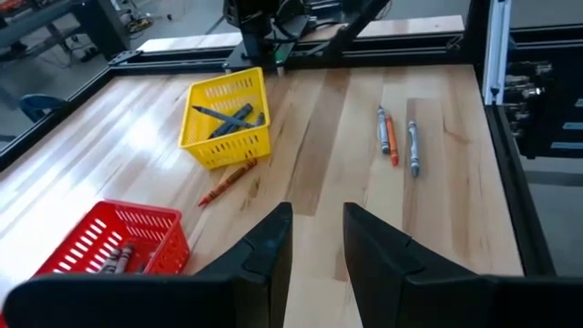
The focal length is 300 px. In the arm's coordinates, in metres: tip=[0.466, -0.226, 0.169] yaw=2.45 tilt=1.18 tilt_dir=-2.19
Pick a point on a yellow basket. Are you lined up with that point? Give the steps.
Yellow basket: pixel (221, 94)
Going straight down, the gripper lands: below the picture
Offset right in the picture ~ -0.147 m
Offset up in the picture ~ 0.351 m
Picture right, in the arm's axes = (cos(yaw), sin(yaw)) = (cos(2.45), sin(2.45)) = (-0.770, 0.638)
Picture up, in the arm's axes = (-sin(yaw), cos(yaw)) = (-0.638, -0.770)
Move = offset right * picture right + offset up * picture up = -0.147 * (-0.770, 0.638) + 0.351 * (-0.638, -0.770) = (-0.111, -0.364) m
New position = tip + move = (0.466, -0.226) + (-0.111, -0.364) = (0.355, -0.590) m
Distance to move = sqrt((-0.111)**2 + (-0.364)**2) = 0.381 m
Lined up (within 0.02 m)? 0.381 >= 0.02, so no
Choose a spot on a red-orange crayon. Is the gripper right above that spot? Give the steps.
Red-orange crayon: pixel (251, 163)
Going straight down, the gripper lands: below the picture
Offset right in the picture ~ -0.093 m
Offset up in the picture ~ 0.217 m
Picture right, in the arm's axes = (cos(yaw), sin(yaw)) = (cos(2.45), sin(2.45)) = (-0.770, 0.638)
Picture up, in the arm's axes = (-sin(yaw), cos(yaw)) = (-0.638, -0.770)
Move = offset right * picture right + offset up * picture up = -0.093 * (-0.770, 0.638) + 0.217 * (-0.638, -0.770) = (-0.067, -0.226) m
New position = tip + move = (0.466, -0.226) + (-0.067, -0.226) = (0.399, -0.452) m
Distance to move = sqrt((-0.067)**2 + (-0.226)**2) = 0.236 m
Lined up (within 0.02 m)? 0.236 >= 0.02, so no
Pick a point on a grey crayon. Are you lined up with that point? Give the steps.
Grey crayon: pixel (412, 123)
Going straight down, the gripper lands: below the picture
Offset right in the picture ~ 0.119 m
Offset up in the picture ~ 0.250 m
Picture right, in the arm's axes = (cos(yaw), sin(yaw)) = (cos(2.45), sin(2.45)) = (-0.770, 0.638)
Picture up, in the arm's axes = (-sin(yaw), cos(yaw)) = (-0.638, -0.770)
Move = offset right * picture right + offset up * picture up = 0.119 * (-0.770, 0.638) + 0.250 * (-0.638, -0.770) = (-0.251, -0.117) m
New position = tip + move = (0.466, -0.226) + (-0.251, -0.117) = (0.215, -0.343) m
Distance to move = sqrt((-0.251)**2 + (-0.117)**2) = 0.277 m
Lined up (within 0.02 m)? 0.277 >= 0.02, so no
